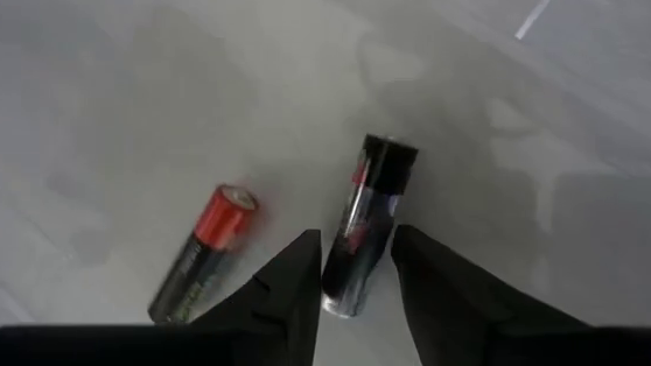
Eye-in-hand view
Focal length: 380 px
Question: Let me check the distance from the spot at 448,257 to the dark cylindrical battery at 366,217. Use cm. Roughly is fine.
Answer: 2 cm

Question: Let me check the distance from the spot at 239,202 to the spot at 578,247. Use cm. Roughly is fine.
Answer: 9 cm

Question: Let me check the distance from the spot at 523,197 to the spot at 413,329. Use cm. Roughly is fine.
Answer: 4 cm

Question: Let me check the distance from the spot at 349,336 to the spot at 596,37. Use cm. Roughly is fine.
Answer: 10 cm

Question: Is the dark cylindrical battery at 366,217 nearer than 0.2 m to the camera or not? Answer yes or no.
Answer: Yes

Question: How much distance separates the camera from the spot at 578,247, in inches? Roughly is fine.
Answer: 4 in

